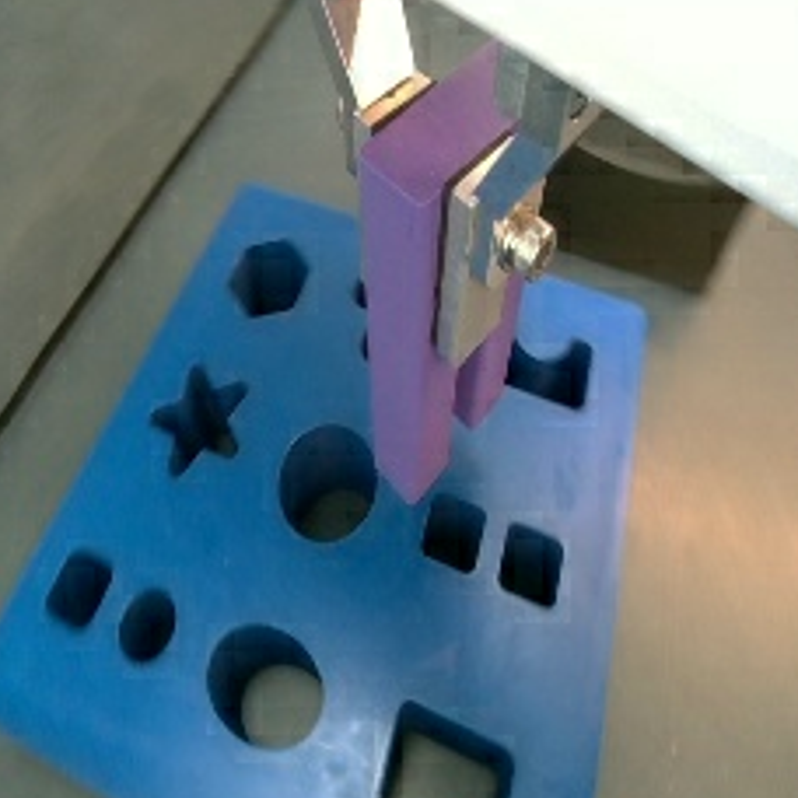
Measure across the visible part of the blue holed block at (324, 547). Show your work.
Physical size ≈ 22.6 cm
Opposite edges: (86, 472), (610, 638)
Size in pixels = sqrt((610 - 86)^2 + (638 - 472)^2) = 550 px
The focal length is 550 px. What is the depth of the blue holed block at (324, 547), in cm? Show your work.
Depth = focal length * physical size / size in pixels = 550 * 22.6 / 550 = 22.6 cm
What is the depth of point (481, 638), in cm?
20.8
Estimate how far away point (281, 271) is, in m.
0.310
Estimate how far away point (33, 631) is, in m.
0.214
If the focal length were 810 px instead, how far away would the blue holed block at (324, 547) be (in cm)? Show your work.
Depth = focal length * physical size / size in pixels = 810 * 22.6 / 550 = 33.3 cm
